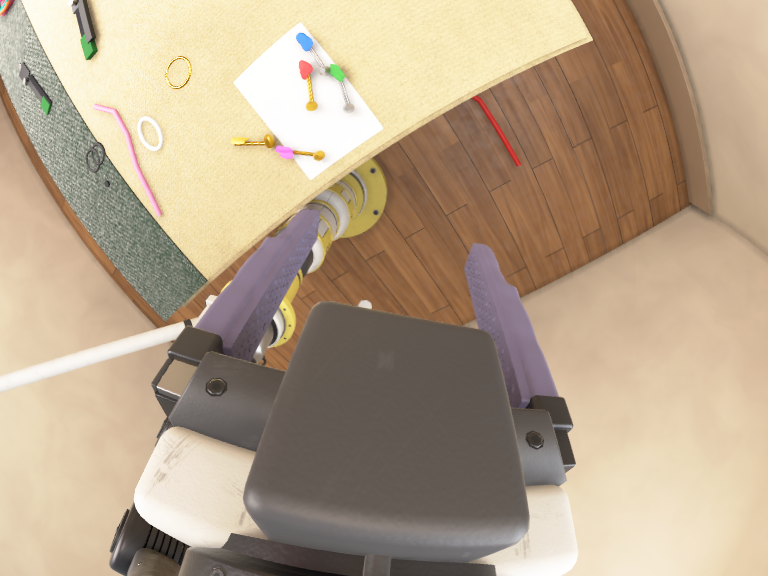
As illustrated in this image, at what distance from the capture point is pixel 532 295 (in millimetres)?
1536

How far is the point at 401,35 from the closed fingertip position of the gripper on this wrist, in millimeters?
502

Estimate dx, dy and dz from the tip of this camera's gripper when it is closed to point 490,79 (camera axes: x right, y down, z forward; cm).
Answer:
(18.6, -35.0, 30.5)

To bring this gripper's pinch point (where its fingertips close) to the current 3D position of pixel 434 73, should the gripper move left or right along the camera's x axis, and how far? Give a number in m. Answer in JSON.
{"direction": "right", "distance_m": 0.084}

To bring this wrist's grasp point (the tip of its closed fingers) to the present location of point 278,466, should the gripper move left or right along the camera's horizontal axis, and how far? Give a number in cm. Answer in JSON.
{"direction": "left", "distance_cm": 1.6}

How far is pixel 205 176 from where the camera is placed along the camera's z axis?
2.020 ft

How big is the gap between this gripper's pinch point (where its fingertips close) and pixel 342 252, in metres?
1.381

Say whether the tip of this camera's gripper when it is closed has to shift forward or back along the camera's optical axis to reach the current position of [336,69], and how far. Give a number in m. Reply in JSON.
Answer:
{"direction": "forward", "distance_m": 0.305}

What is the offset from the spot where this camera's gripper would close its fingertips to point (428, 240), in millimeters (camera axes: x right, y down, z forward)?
(198, -192, 1285)

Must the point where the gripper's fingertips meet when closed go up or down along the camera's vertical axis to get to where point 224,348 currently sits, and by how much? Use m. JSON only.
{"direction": "down", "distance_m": 0.042}

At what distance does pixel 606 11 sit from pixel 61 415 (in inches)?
134.76

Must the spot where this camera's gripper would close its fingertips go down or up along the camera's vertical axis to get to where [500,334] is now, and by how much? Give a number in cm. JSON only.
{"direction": "down", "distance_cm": 4.2}

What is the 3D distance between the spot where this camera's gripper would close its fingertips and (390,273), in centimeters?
140.2

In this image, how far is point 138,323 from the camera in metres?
1.862

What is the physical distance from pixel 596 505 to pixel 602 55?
5.469 feet

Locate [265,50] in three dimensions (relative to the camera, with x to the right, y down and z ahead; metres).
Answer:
(-0.225, -0.451, 0.464)

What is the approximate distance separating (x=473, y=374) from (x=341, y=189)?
112.5 centimetres

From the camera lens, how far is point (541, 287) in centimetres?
153.3

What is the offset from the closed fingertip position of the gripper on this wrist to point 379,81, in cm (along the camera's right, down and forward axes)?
(-1.4, -34.6, 32.8)

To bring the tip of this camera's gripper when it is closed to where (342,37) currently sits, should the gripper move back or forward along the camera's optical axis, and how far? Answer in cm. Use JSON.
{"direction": "forward", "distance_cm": 28.3}
